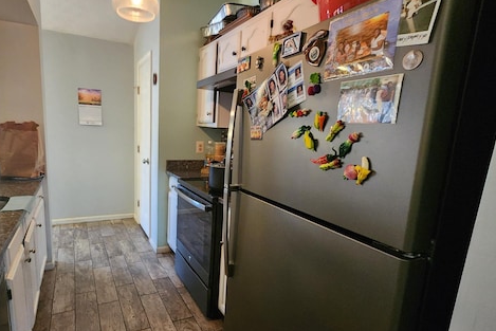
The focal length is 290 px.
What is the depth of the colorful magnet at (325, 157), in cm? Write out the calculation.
Edges: (313, 163), (336, 151)
Actual size ≈ 7.5 cm
Size in the image = √((336 - 313)² + (163 - 151)²) = 26 px
Distance = focal length × actual size / size in the image = 290 × 7.5 / 26 = 83.7 cm
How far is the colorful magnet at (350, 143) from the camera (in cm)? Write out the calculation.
Edges: (360, 132), (339, 155)
Actual size ≈ 8.2 cm
Size in the image = √((360 - 339)² + (155 - 132)²) = 31 px
Distance = focal length × actual size / size in the image = 290 × 8.2 / 31 = 76.7 cm
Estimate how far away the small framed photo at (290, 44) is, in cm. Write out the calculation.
Edges: (302, 32), (281, 57)
Actual size ≈ 11.1 cm
Size in the image = √((302 - 281)² + (57 - 32)²) = 33 px
Distance = focal length × actual size / size in the image = 290 × 11.1 / 33 = 97.5 cm
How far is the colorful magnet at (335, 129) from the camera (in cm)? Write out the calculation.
Edges: (343, 121), (326, 140)
Actual size ≈ 7.1 cm
Size in the image = √((343 - 326)² + (140 - 121)²) = 25 px
Distance = focal length × actual size / size in the image = 290 × 7.1 / 25 = 82.4 cm
